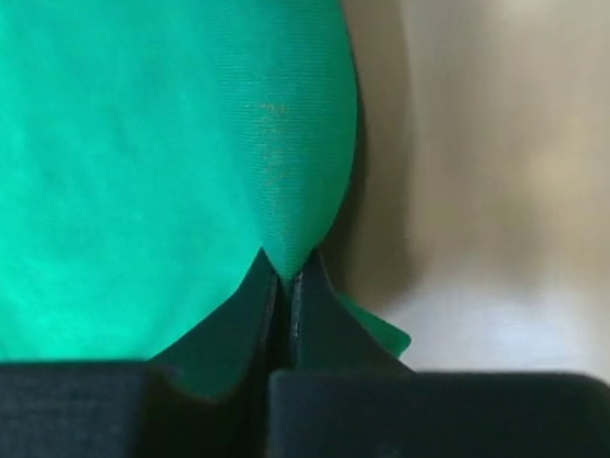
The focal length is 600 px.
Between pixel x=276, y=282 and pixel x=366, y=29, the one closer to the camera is pixel x=276, y=282.
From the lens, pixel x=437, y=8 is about 14.5 centimeters away.
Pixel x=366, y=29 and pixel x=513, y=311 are 8.6 centimeters apart.
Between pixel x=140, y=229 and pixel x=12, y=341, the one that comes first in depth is pixel x=140, y=229.
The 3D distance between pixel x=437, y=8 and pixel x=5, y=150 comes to 16.2 centimeters.
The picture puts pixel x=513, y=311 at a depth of 16.3 centimeters.
